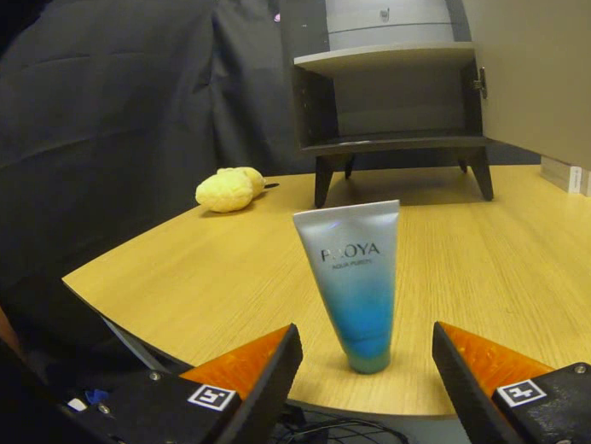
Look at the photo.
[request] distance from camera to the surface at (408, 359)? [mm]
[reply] Approximately 157 mm.
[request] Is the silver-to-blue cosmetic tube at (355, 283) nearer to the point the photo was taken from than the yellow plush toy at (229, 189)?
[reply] Yep.
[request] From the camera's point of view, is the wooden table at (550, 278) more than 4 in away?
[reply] Yep.
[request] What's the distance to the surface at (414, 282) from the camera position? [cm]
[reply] Approximately 24.4 cm.
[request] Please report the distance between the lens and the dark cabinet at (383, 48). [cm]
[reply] Approximately 35.3 cm.
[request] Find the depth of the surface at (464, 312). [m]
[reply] Approximately 0.183 m.
